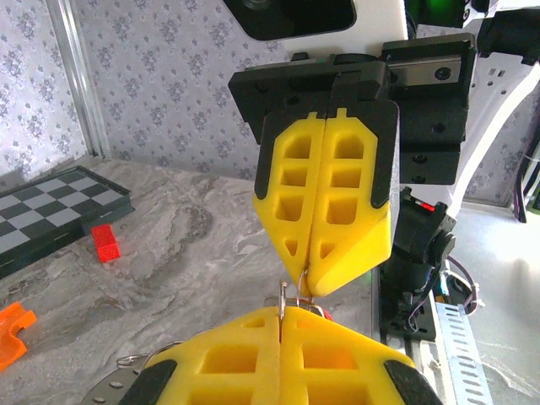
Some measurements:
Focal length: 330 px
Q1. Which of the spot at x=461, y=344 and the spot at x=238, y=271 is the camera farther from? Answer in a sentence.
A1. Of the spot at x=461, y=344 and the spot at x=238, y=271, the one with the larger depth is the spot at x=238, y=271.

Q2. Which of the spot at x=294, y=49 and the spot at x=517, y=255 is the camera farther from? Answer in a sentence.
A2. Of the spot at x=294, y=49 and the spot at x=517, y=255, the one with the larger depth is the spot at x=517, y=255.

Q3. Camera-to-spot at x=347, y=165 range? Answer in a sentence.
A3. The distance from the camera to the spot at x=347, y=165 is 0.117 m.

